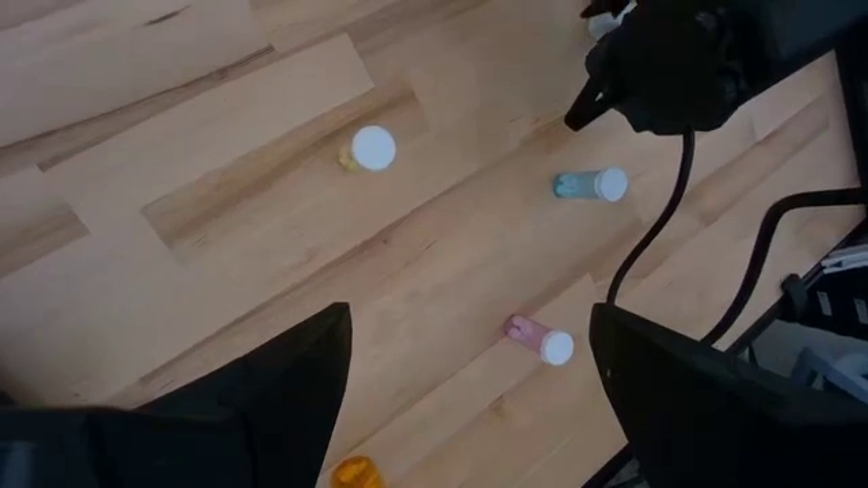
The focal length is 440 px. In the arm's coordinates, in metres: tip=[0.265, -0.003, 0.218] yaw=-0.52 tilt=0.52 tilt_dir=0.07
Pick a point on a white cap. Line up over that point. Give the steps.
White cap: at (375, 149)
Where the gripper would land: (316, 256)
Gap right in the picture ~ 0.024 m
Gap up in the picture ~ 0.067 m
Picture right, in the arm's axes = (cos(yaw), sin(yaw)) = (cos(-0.52), sin(-0.52)) = (0.868, -0.497)
Picture up, in the arm's axes = (-sin(yaw), cos(yaw)) = (0.497, 0.868)
Move = gap right * picture right + gap up * picture up = 0.024 * (0.868, -0.497) + 0.067 * (0.497, 0.868) = (0.054, 0.046) m
Target = tip + move = (0.265, -0.003) + (0.054, 0.046) = (0.319, 0.043) m
Distance to move = sqrt(0.054**2 + 0.046**2) = 0.071 m
Already lined up (within 0.02 m)? 0.071 >= 0.02, so no
